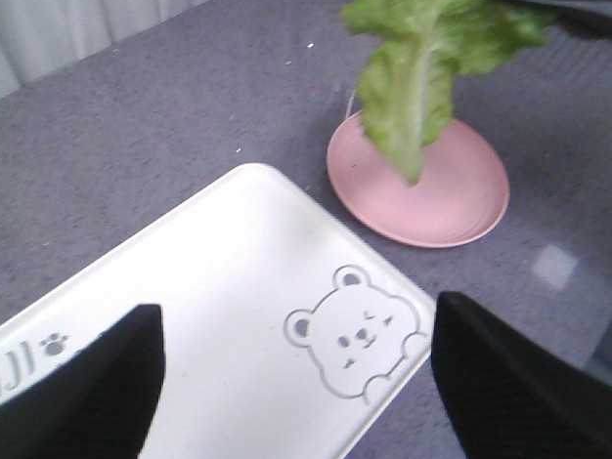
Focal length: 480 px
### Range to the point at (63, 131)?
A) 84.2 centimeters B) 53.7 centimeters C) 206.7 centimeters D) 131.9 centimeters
B

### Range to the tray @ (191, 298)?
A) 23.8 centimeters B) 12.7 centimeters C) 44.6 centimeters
C

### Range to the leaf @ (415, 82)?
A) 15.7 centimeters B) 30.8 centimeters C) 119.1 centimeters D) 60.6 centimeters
B

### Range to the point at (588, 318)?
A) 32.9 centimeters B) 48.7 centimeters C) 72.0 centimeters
B

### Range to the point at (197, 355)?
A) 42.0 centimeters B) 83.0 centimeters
A

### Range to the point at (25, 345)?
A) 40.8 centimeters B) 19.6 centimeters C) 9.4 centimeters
A

